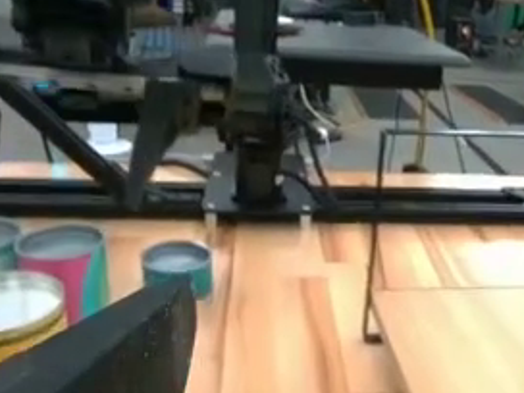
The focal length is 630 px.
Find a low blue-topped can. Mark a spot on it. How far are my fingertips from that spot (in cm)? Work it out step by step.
Where the fingertips would meet: at (412, 296), depth ≈ 10.9 cm
Low blue-topped can: at (174, 261), depth ≈ 57.4 cm
Forward = object depth - fingertip depth = 57.4 - 10.9 = 46.5 cm
Right of the fingertips ≈ -17.4 cm
Down from the fingertips ≈ 4.7 cm
Straight-line distance = √(forward² + right² + down²) = √(46.5² + (-17.4)² + 4.7²) = 49.9 cm
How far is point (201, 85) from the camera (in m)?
0.359
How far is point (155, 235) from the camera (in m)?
0.679
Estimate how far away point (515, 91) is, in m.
5.040
